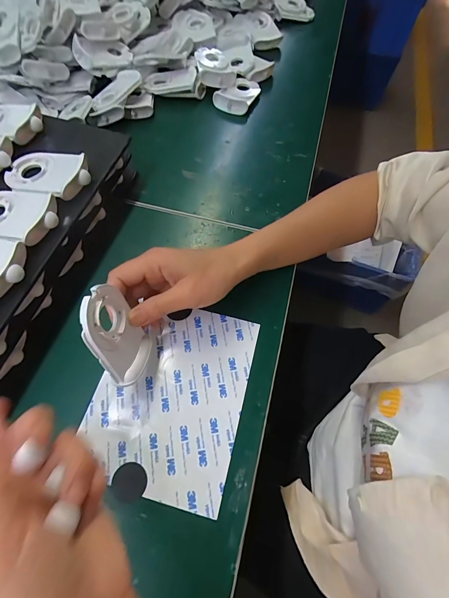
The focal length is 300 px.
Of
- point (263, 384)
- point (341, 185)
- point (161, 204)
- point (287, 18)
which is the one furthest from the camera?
point (287, 18)

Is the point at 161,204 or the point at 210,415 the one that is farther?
the point at 161,204

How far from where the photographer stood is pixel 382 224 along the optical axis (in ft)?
1.087

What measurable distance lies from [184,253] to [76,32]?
1.476 ft

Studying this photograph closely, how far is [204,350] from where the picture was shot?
307mm

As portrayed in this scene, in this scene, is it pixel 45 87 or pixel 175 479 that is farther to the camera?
pixel 45 87

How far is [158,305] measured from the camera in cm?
26.8

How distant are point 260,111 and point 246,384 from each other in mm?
461

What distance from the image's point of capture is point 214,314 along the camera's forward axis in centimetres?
32.4

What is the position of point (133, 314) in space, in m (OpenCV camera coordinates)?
(-0.080, 0.014, 0.266)

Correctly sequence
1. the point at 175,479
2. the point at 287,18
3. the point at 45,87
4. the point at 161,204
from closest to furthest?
the point at 175,479 < the point at 161,204 < the point at 45,87 < the point at 287,18

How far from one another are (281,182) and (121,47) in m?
0.365

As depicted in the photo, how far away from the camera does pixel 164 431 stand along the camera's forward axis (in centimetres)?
27.4

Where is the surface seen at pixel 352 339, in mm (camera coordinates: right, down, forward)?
(207, 66, 488)

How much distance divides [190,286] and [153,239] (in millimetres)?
136

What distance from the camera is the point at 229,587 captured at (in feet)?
0.736

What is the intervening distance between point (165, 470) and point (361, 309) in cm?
113.3

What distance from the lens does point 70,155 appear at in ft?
1.070

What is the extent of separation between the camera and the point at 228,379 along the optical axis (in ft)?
0.965

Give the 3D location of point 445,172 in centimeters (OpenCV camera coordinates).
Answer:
(19.8, -11.4, 26.8)

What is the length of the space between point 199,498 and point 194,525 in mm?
19

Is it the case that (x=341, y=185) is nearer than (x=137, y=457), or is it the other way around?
(x=137, y=457)

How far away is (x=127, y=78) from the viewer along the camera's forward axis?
18.44 inches
